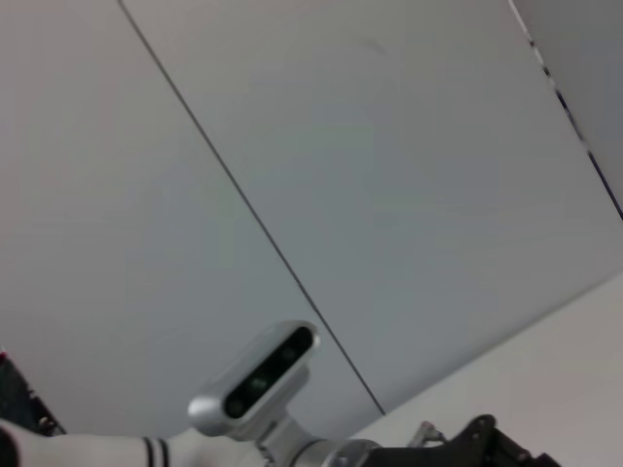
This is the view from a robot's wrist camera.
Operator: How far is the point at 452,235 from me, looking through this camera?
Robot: about 0.758 metres
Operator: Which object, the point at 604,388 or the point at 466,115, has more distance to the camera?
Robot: the point at 466,115
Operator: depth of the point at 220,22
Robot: about 0.690 metres
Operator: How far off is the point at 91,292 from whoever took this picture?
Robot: about 0.742 metres
